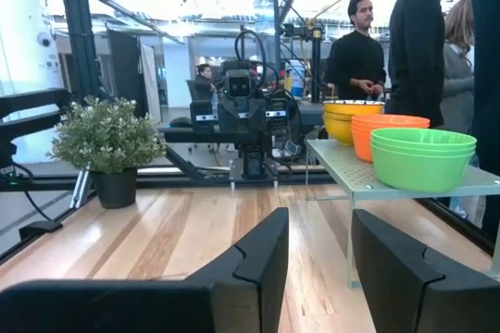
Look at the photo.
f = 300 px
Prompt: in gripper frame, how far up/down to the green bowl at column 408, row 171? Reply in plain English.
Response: Move the gripper 0.069 meters down.

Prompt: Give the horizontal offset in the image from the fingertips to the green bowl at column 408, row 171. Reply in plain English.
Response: It comes to 0.125 meters right.

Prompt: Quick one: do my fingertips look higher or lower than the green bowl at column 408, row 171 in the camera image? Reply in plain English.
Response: In the camera image, the fingertips appear lower than the green bowl at column 408, row 171.

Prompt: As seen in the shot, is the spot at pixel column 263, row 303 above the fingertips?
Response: No.

